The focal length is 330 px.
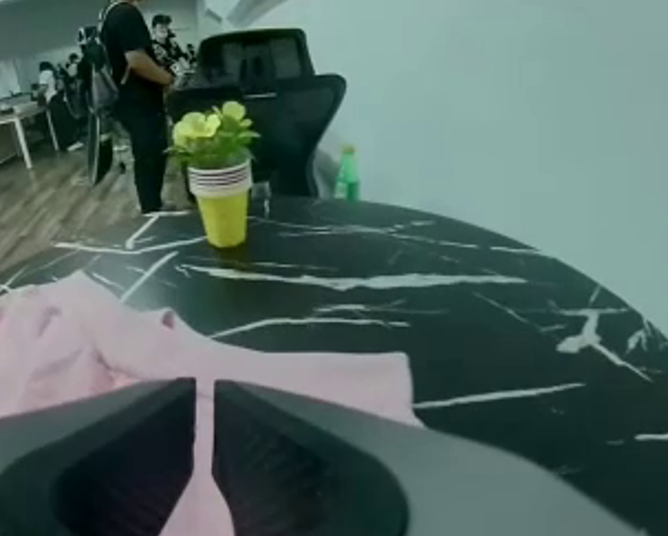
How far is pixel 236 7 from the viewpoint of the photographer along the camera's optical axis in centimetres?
227.5

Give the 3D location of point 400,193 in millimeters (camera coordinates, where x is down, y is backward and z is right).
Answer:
(-256, -1199, 238)

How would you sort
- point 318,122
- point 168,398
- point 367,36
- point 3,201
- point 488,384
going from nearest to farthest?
1. point 168,398
2. point 488,384
3. point 318,122
4. point 367,36
5. point 3,201

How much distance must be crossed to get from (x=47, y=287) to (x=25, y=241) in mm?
2159

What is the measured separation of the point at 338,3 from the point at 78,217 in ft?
7.199

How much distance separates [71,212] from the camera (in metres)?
1.980

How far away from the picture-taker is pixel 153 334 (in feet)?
0.815

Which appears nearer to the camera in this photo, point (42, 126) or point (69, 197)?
point (69, 197)

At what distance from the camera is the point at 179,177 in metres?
2.679

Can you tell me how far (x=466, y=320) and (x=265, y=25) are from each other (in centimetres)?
269.0

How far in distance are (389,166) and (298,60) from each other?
0.529 m

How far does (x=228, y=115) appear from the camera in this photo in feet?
1.160

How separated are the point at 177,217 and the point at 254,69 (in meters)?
0.529

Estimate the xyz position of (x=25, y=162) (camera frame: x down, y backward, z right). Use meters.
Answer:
(-1.348, -2.970, -3.995)

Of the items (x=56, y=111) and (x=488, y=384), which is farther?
(x=56, y=111)

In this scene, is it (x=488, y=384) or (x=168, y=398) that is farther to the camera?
(x=488, y=384)

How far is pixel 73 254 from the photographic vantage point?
1.139ft

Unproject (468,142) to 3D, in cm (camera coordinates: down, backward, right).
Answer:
(-30.8, -85.5, 36.0)

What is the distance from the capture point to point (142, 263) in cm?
34.9

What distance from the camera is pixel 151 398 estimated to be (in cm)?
8.6

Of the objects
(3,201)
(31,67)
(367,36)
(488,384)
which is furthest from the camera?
(31,67)

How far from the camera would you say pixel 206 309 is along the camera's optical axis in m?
0.299

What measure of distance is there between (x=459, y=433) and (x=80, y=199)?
2987mm
